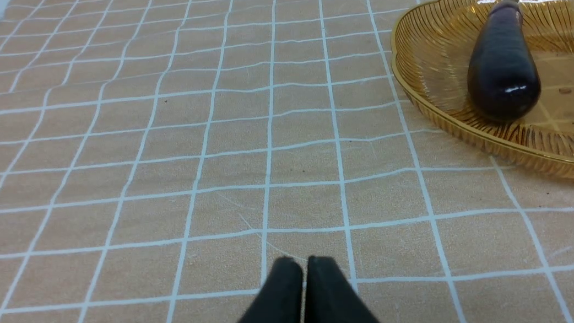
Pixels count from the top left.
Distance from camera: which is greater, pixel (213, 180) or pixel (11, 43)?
Pixel (11, 43)
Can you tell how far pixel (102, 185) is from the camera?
33.8 cm
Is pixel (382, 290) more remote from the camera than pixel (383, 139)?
Nope
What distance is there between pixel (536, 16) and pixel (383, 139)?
18.6 cm
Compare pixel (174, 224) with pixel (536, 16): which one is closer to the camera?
Pixel (174, 224)
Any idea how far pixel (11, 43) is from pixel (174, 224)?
35.1 cm
